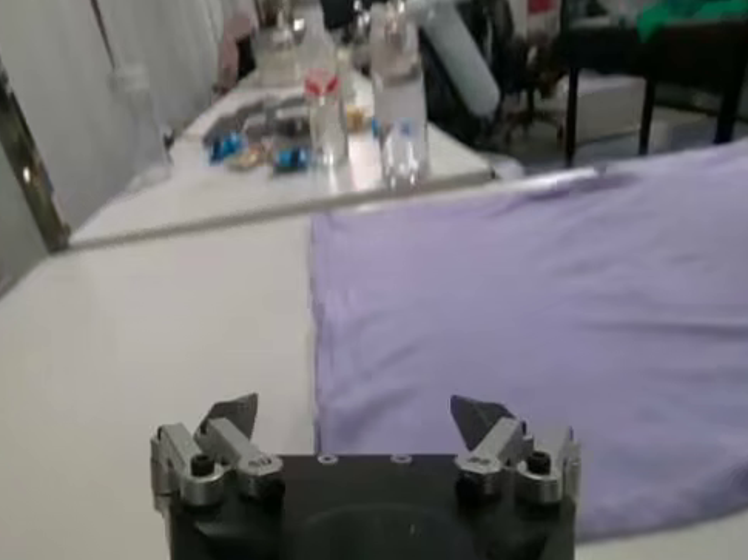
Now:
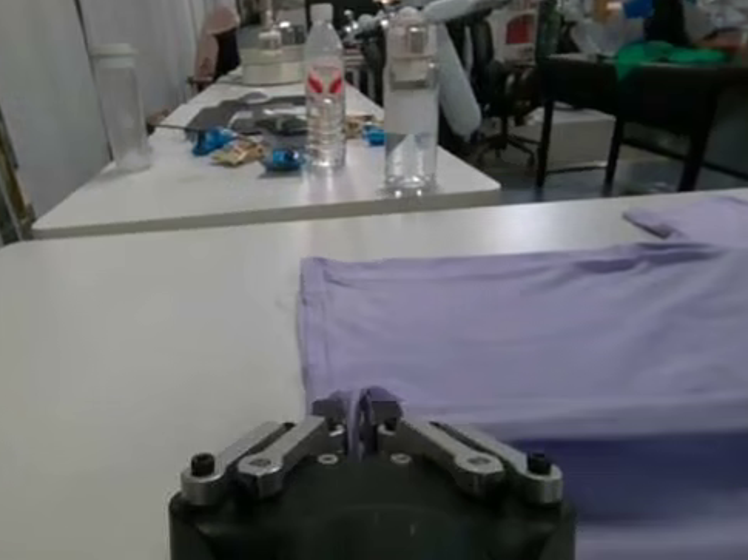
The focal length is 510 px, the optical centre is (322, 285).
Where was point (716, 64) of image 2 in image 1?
[747, 13]
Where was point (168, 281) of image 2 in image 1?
[184, 278]
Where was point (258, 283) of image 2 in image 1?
[261, 273]
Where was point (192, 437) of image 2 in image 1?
[198, 401]
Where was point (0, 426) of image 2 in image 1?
[48, 403]
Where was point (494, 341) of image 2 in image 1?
[461, 307]
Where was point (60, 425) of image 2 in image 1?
[95, 399]
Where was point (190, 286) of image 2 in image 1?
[202, 280]
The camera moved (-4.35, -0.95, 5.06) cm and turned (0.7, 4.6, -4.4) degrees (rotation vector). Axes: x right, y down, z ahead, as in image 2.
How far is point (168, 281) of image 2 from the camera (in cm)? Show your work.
In image 1: (184, 278)
Lens distortion: small
Corrected for the turn = (184, 278) rotated by (-0.7, -4.6, 4.4) degrees = (140, 272)
Shift in x = 140 − 168 = -28 px
Pixels from centre = 140 − 322 = -182 px
Depth = (focal length × move right − pixels from centre × move ahead) ÷ shift = (510 × (-4.35) − (-182) × 5.06) ÷ (-28) = (-2218.5 − (-920.92)) ÷ (-28) = -1297.58 ÷ (-28) = 46.3 cm
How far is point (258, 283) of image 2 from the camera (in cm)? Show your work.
In image 1: (261, 273)
Lens distortion: small
Corrected for the turn = (261, 273) rotated by (-0.7, -4.6, 4.4) degrees = (220, 273)
Shift in x = 220 − 258 = -38 px
Pixels from centre = 220 − 322 = -102 px
Depth = (focal length × move right − pixels from centre × move ahead) ÷ shift = (510 × (-4.35) − (-102) × 5.06) ÷ (-38) = (-2218.5 − (-516.12)) ÷ (-38) = -1702.38 ÷ (-38) = 44.8 cm
